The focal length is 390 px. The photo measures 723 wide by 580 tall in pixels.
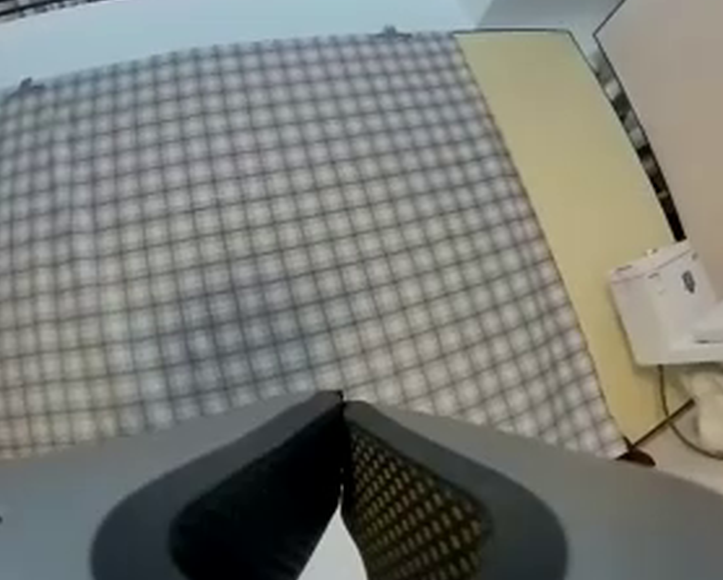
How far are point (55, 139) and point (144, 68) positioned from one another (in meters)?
0.387

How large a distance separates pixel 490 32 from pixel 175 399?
1836mm

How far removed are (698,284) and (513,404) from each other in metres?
0.728

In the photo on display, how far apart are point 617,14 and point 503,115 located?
949 mm

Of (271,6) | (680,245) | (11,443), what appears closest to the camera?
(11,443)

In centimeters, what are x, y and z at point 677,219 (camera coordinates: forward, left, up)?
(148.4, -141.6, 24.9)

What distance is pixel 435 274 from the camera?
3.899ft

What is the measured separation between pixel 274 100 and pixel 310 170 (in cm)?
28.9

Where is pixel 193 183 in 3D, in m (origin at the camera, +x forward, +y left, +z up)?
(1.076, 0.499, 0.303)

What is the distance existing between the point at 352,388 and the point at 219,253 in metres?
0.518

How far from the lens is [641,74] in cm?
142.6

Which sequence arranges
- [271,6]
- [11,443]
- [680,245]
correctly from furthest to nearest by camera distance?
[271,6], [680,245], [11,443]

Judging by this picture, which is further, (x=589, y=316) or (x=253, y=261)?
(x=589, y=316)

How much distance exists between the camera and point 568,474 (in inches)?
2.91

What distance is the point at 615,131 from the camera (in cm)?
148.8

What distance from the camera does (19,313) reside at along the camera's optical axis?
36.28 inches

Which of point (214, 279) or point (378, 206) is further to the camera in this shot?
point (378, 206)

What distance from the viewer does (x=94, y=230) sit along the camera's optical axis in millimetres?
999

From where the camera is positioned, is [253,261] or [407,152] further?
[407,152]

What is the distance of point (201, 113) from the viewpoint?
1.117 meters

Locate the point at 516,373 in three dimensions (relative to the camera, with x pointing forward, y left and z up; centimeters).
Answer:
(118.5, -46.9, -26.4)

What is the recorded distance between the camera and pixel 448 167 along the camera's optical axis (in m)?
1.272

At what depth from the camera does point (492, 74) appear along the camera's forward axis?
55.44 inches
